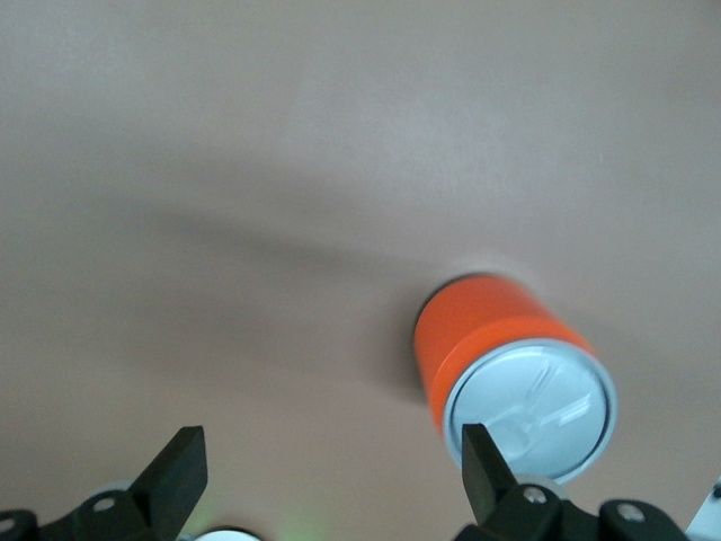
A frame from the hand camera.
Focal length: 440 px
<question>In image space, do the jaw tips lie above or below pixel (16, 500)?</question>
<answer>Above</answer>
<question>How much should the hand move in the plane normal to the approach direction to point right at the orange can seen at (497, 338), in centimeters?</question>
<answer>Right by 14.3 cm / down by 3.4 cm</answer>
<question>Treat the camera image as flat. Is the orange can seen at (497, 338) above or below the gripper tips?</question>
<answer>Above</answer>
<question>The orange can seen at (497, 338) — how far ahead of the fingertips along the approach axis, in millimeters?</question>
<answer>254 mm</answer>
